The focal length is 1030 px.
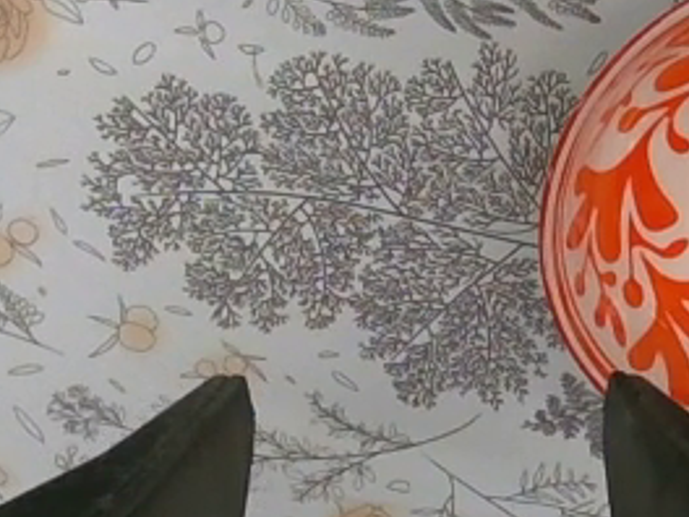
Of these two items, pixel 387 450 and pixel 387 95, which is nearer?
pixel 387 95

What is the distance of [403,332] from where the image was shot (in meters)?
0.299

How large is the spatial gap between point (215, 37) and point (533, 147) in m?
0.090

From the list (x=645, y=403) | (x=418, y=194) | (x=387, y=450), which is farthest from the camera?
(x=387, y=450)

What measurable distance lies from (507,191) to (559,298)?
0.198ft

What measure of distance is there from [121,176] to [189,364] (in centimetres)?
5.9

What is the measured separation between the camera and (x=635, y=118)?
0.246 m

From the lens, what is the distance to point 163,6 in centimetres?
27.6

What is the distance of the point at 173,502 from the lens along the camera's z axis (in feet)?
0.347

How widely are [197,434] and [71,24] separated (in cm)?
19.2

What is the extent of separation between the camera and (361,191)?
286 millimetres

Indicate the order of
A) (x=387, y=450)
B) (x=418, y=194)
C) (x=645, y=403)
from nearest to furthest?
(x=645, y=403)
(x=418, y=194)
(x=387, y=450)

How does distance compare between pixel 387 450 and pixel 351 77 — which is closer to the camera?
pixel 351 77

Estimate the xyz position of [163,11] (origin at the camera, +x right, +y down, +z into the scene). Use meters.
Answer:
(-0.047, -0.065, 0.277)

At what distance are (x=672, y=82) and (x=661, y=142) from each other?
0.017 metres

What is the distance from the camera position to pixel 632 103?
0.241 m

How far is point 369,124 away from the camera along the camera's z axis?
280 millimetres

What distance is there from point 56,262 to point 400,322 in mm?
101

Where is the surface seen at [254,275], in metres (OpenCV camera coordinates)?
(-0.025, 0.005, 0.299)

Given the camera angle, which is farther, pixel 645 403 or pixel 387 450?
pixel 387 450

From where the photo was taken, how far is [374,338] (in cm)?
30.1

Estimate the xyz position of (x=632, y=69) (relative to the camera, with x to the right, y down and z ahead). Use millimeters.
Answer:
(62, -41, 217)

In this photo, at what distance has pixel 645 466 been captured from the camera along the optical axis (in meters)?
0.114
